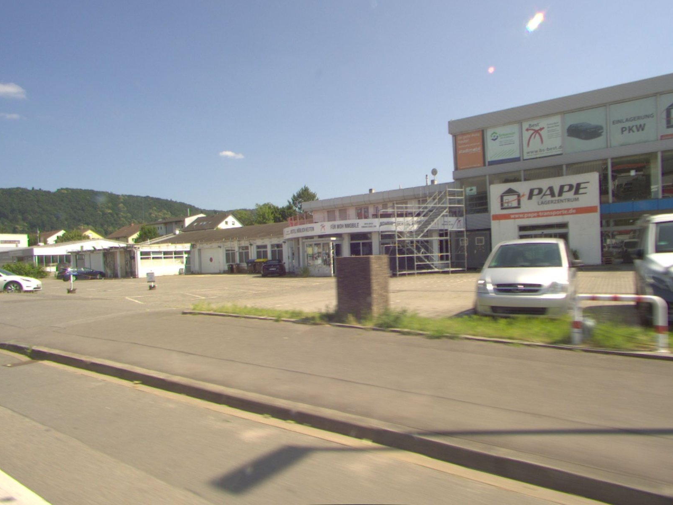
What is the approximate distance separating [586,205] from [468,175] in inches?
329

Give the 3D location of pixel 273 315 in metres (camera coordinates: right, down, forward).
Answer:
(-1.29, 1.24, 8.54)

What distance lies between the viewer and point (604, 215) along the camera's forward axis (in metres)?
26.0

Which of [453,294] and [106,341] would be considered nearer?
[106,341]

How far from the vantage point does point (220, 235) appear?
2158 inches

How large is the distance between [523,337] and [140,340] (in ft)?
20.5

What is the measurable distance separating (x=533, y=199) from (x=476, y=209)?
6.65 meters

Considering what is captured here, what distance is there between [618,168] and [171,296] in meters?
30.9

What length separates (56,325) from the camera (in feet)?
30.9

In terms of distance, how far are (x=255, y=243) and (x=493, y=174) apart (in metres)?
27.1

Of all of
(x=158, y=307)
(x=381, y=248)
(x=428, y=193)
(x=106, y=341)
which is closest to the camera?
(x=106, y=341)

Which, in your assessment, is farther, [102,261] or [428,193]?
[102,261]

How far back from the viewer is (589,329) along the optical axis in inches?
210

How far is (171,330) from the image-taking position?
7891mm

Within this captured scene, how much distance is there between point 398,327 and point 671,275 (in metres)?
4.08

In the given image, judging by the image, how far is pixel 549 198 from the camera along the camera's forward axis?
26.5 m

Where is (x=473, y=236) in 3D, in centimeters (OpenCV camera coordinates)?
(975, -109, 2889)

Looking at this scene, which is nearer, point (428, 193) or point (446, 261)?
point (446, 261)

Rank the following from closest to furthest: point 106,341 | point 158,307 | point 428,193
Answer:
point 106,341, point 158,307, point 428,193

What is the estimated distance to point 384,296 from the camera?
7741 millimetres

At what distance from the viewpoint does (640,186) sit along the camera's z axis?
38464 millimetres

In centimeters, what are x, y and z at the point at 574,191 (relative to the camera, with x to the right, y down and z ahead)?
(1510, -373, 2560)

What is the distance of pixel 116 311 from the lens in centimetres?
1145
